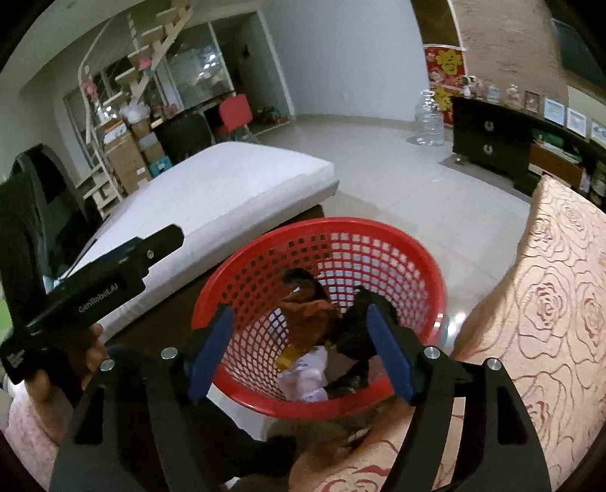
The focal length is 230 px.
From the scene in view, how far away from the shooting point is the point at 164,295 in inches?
16.18

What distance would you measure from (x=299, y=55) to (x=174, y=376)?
3.34 metres

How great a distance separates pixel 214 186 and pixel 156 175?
1.92m

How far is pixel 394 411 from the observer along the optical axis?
15.9 cm

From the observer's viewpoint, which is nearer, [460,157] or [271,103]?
[460,157]

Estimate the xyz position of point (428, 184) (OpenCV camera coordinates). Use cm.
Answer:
(67.3, -34.1, 106.7)

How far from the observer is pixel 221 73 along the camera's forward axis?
252.0 centimetres

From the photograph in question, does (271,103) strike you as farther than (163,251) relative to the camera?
Yes

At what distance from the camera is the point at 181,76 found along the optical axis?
2228mm

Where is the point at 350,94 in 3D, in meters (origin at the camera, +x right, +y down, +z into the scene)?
(0.532, -1.681, 2.090)

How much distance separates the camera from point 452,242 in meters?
0.75

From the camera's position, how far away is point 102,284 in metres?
0.08

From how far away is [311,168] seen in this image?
1.561 ft

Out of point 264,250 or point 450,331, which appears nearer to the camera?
point 264,250

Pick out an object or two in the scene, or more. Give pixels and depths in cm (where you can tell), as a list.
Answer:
- red basket (436, 280): 15.1 cm
- dark bag (350, 341): 21.6 cm
- pale wet-wipe packet (305, 373): 19.1 cm
- patterned cushion (542, 303)
- orange-brown wrapper (307, 314): 24.9 cm

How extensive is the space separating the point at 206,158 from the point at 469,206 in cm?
114.3

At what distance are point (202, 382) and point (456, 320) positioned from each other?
69.4cm

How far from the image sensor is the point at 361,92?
6.379ft
